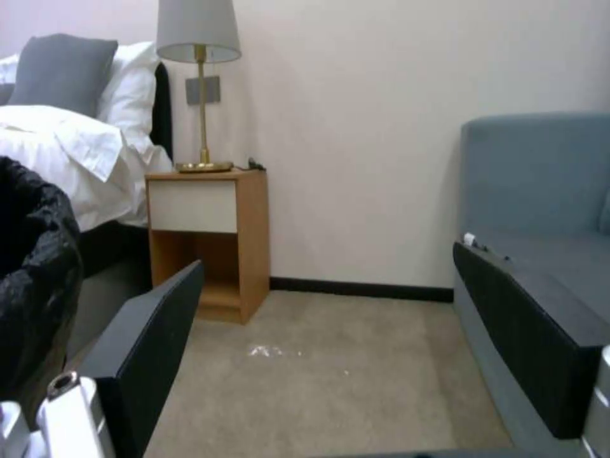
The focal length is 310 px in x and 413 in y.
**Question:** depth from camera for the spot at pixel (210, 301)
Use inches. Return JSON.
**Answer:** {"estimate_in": 48.2}

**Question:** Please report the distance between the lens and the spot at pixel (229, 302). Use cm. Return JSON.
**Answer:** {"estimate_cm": 121.4}

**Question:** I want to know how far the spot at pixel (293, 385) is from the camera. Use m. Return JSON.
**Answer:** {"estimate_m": 0.886}

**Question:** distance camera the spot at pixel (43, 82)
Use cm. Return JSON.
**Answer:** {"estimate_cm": 115.4}

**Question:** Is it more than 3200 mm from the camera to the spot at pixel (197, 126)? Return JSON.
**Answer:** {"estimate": false}

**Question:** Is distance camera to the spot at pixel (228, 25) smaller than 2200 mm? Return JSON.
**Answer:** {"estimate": true}

